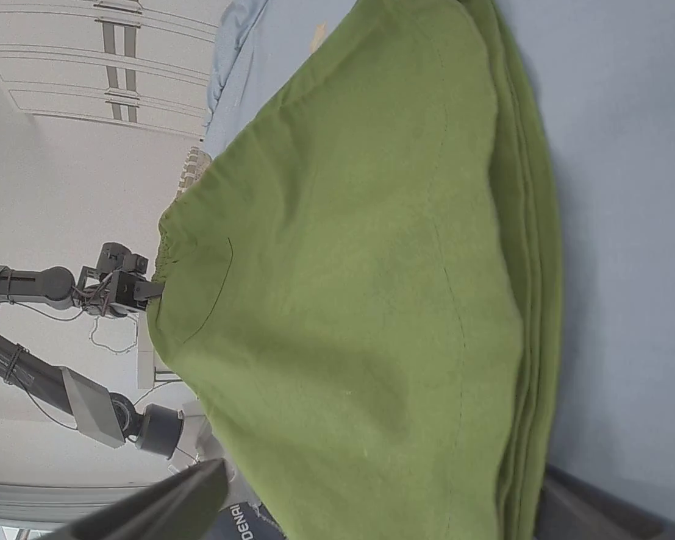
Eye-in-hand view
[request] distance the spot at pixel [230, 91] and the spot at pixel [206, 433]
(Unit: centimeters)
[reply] 85.0
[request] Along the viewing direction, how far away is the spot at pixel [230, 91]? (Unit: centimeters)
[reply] 81.9
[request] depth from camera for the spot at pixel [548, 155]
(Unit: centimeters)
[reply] 7.7
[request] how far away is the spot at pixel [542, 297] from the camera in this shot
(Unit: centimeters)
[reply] 7.1
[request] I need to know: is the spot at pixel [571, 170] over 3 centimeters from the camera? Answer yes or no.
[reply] yes
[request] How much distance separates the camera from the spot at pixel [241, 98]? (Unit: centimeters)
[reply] 58.1
